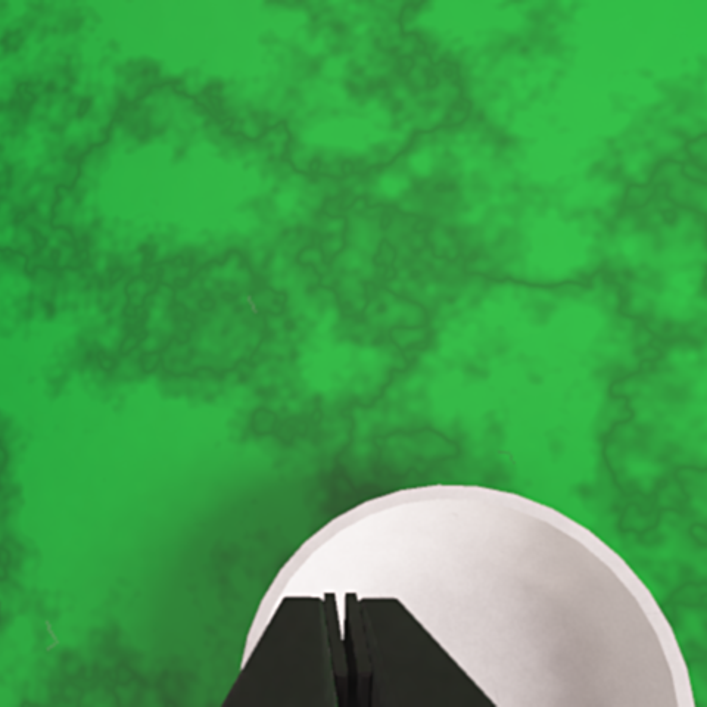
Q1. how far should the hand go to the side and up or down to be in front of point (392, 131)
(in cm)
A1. Right by 2.4cm and up by 6.4cm

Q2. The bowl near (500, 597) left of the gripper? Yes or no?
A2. No

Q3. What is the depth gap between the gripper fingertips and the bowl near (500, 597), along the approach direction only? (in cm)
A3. 10.4cm

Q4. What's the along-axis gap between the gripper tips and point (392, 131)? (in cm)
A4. 15.9cm

